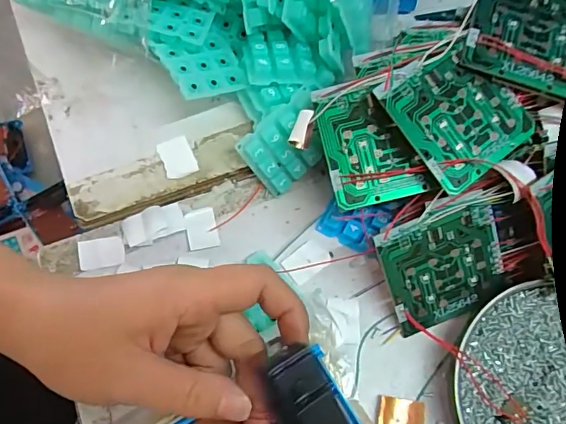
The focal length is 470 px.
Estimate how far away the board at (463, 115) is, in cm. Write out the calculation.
Edges: (407, 65), (486, 172)
True span ≈ 7.5 cm
Span in pixels = √((486 − 407)² + (172 − 65)²) = 133 px
Depth = focal length × true span ÷ span in pixels = 470 × 7.5 ÷ 133 = 26.5 cm
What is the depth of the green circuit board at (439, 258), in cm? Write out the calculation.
Edges: (386, 285), (498, 239)
True span ≈ 7.4 cm
Span in pixels = √((498 − 386)² + (285 − 239)²) = 121 px
Depth = focal length × true span ÷ span in pixels = 470 × 7.4 ÷ 121 = 28.7 cm
